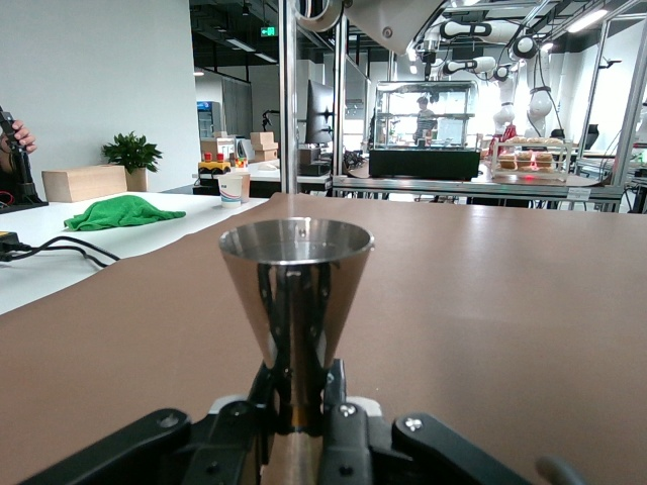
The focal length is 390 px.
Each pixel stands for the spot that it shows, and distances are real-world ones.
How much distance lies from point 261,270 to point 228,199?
3.467ft

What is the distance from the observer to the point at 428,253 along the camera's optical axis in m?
0.67

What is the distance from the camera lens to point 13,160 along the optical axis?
3.462 ft

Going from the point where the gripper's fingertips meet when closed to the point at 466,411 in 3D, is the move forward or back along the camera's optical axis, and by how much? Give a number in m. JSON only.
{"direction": "forward", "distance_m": 0.125}

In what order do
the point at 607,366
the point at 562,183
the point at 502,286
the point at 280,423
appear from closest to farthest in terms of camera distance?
the point at 280,423, the point at 607,366, the point at 502,286, the point at 562,183

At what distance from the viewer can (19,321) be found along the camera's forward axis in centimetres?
41.9

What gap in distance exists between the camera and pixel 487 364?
35.0 cm

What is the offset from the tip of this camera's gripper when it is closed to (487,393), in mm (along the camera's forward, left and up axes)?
(146, -139, -55)

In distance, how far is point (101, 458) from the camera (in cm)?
9.5

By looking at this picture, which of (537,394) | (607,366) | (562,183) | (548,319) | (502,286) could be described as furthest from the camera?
(562,183)

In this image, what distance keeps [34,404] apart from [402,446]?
310 millimetres

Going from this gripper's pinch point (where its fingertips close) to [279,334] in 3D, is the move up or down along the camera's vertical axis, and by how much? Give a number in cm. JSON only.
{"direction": "up", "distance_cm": 3.6}

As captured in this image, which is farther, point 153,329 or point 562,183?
point 562,183

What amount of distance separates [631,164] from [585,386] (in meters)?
3.23

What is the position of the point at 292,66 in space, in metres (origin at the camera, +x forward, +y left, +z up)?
(1.129, 0.098, 0.524)

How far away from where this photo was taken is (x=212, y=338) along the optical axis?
38.8 centimetres

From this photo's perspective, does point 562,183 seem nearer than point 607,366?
No

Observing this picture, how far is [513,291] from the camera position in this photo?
0.51 m

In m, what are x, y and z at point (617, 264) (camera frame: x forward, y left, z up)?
(0.627, -0.469, -0.028)

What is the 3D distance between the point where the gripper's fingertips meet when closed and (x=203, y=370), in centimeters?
20.2

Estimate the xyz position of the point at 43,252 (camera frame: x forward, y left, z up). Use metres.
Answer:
(0.686, 0.500, -0.009)

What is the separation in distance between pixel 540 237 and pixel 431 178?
103.7cm

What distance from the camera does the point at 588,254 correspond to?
26.57 inches

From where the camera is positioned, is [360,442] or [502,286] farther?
[502,286]

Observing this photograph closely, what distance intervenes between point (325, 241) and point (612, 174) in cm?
187.7

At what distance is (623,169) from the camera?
5.085 feet

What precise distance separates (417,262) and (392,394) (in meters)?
0.35
